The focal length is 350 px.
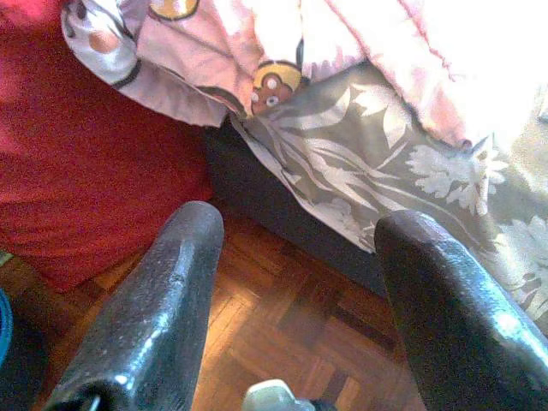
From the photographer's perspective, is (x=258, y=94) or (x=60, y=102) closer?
(x=258, y=94)

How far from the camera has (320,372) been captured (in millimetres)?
609

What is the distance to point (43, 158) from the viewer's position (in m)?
0.446

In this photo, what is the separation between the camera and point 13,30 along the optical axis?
14.08 inches

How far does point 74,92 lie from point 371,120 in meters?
0.363

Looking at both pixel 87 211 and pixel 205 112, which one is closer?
pixel 205 112

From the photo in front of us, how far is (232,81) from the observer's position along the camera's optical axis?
0.388 metres

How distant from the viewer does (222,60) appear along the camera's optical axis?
38.1cm

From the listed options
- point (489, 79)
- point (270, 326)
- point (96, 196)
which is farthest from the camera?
point (270, 326)

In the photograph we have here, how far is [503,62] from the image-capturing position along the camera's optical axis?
0.338m

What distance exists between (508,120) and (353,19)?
184mm

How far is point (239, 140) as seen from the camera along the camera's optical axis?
1.789 ft

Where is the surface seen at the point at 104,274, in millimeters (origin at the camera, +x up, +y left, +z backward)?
(-141, 348, -684)

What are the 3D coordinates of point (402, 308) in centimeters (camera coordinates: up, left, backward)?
(-2.6, -3.1, -8.6)

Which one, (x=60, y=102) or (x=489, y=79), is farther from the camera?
(x=60, y=102)

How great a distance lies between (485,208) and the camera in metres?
0.365

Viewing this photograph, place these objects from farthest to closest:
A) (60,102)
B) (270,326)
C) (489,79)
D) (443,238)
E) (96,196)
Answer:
(270,326), (96,196), (60,102), (489,79), (443,238)

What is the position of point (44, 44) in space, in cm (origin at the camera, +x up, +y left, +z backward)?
(17.7, 26.2, -38.5)

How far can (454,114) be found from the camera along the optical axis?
0.331 metres

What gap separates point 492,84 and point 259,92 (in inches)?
8.91

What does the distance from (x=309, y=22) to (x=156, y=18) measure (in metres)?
0.170

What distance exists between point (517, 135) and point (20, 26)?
1.704 feet

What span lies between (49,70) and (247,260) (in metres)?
0.460
